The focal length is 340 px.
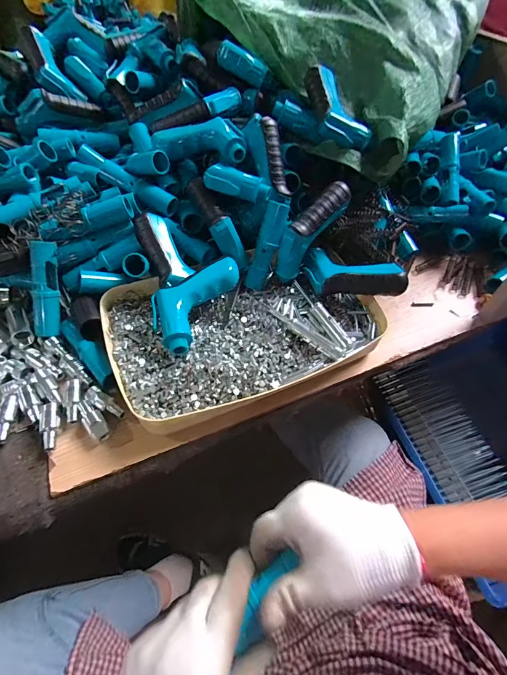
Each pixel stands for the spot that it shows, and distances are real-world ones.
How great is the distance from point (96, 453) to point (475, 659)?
468mm

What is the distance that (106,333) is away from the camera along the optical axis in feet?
1.39

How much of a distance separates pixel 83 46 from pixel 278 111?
1.291ft

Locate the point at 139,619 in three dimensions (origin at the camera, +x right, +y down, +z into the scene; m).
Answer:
(-0.184, 0.458, 0.555)

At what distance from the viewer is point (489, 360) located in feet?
2.48

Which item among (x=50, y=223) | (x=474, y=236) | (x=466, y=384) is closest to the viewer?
(x=50, y=223)

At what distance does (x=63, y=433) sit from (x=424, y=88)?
25.72 inches

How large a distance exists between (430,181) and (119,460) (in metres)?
0.62

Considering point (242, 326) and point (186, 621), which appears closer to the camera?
point (186, 621)

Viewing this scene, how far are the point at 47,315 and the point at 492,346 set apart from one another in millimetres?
828

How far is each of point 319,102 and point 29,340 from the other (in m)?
0.51

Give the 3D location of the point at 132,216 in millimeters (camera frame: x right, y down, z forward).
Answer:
(-161, -162, 457)

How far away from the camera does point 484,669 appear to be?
36.3 cm

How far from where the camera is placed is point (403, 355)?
466 mm

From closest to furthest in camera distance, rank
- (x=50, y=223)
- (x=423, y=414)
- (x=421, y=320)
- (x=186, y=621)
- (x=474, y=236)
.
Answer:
(x=186, y=621) → (x=50, y=223) → (x=421, y=320) → (x=474, y=236) → (x=423, y=414)

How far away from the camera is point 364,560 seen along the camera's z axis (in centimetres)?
23.4

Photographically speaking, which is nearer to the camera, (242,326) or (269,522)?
(269,522)

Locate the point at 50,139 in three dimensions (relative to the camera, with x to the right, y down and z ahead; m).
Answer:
(-0.316, -0.308, 0.535)

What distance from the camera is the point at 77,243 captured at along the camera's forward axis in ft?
1.47

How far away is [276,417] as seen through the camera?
0.69 meters

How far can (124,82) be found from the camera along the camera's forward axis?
55.2 cm

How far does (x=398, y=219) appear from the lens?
1.751ft
